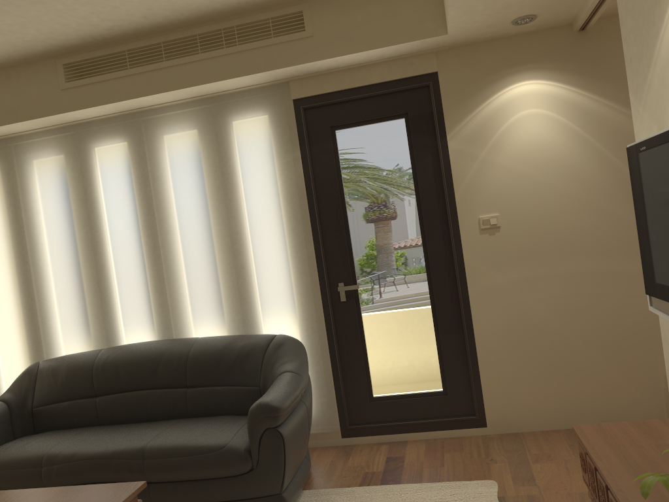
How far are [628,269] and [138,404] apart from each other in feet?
10.9

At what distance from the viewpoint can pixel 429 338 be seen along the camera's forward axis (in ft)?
13.2

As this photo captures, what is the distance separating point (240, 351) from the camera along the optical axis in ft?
12.5

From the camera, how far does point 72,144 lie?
4377mm

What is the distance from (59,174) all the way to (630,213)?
405 cm

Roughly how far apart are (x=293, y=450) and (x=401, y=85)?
2.43 m

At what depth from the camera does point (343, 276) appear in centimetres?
408

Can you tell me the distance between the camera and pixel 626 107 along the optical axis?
366cm

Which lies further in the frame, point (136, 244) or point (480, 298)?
point (136, 244)

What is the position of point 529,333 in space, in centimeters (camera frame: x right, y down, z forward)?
(129, 54, 384)

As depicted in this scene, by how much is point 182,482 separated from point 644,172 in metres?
2.80

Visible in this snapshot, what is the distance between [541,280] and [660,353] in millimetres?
862

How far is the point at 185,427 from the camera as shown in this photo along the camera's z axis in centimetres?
346

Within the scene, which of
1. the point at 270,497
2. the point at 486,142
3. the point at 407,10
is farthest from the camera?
the point at 486,142

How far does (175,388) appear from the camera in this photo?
152 inches

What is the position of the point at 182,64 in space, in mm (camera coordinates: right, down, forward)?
(-1019, -1251, 3885)

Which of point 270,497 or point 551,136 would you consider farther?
point 551,136

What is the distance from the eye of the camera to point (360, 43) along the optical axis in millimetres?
3660

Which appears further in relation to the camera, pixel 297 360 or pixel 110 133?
pixel 110 133

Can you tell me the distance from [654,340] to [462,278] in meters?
1.26

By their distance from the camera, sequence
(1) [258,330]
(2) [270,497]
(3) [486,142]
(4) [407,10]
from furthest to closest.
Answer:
(1) [258,330]
(3) [486,142]
(4) [407,10]
(2) [270,497]

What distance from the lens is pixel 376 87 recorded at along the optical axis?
3950 millimetres

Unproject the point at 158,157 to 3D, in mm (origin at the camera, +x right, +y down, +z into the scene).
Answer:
(-1292, -683, 4252)
